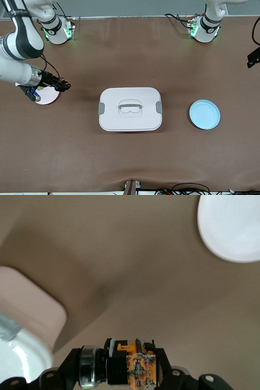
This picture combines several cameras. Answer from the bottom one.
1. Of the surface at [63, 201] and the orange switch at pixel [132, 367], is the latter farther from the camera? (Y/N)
N
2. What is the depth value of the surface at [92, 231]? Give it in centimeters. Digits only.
32.2
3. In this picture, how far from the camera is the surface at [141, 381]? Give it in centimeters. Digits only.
13.1
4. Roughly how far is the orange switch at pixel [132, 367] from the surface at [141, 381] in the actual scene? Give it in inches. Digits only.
0.5
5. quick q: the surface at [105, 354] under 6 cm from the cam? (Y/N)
N
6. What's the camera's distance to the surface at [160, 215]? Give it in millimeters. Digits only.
298
